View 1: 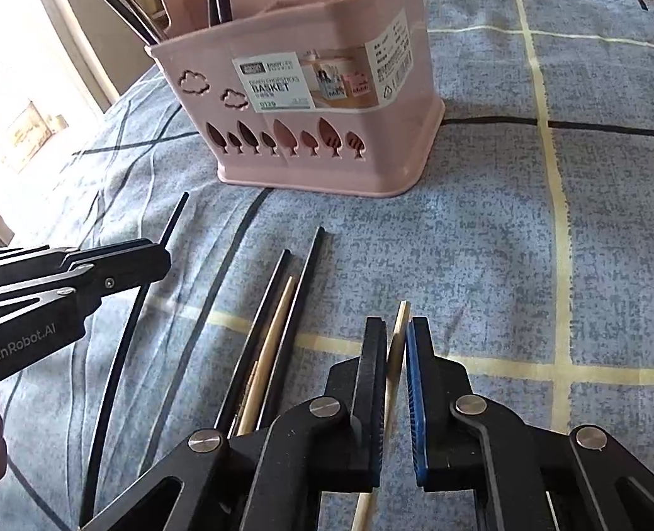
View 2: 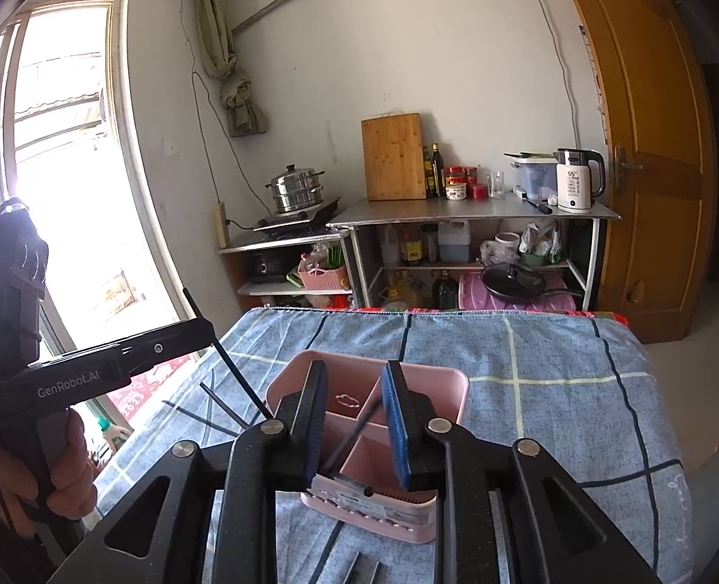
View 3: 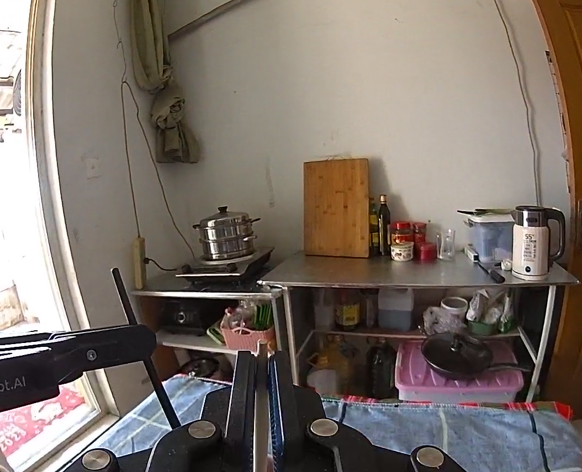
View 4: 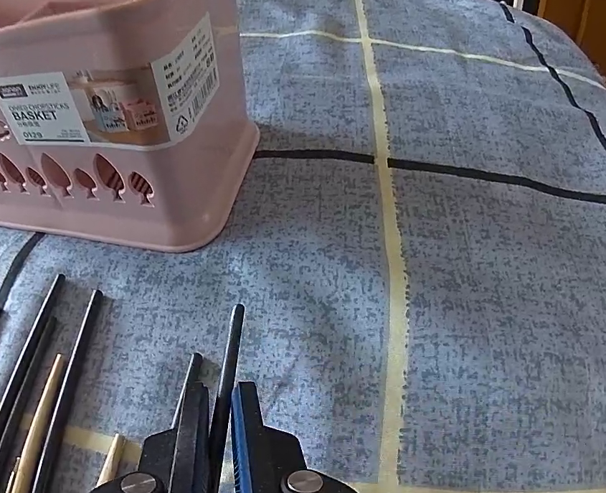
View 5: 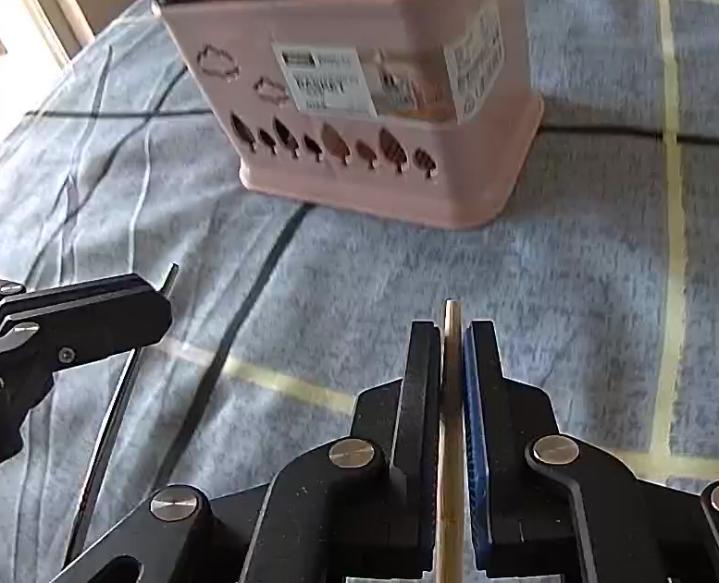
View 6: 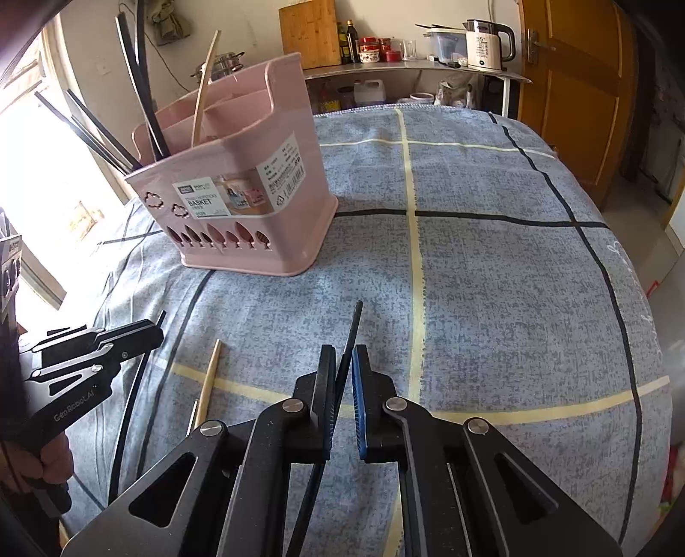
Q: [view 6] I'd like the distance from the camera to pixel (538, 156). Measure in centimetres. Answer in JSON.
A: {"value_cm": 24.4}
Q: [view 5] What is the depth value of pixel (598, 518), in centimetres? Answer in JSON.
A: {"value_cm": 6.5}
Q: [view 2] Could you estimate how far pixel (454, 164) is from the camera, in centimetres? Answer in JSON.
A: {"value_cm": 132.8}
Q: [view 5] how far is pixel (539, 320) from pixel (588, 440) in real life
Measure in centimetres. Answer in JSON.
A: {"value_cm": 5.1}
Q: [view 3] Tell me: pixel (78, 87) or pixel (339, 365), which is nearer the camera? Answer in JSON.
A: {"value": "pixel (78, 87)"}
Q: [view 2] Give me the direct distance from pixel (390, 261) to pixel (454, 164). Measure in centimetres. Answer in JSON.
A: {"value_cm": 60.7}
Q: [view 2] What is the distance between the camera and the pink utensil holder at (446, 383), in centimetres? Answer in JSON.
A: {"value_cm": 20.6}
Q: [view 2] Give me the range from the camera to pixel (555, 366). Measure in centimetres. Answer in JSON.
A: {"value_cm": 33.8}
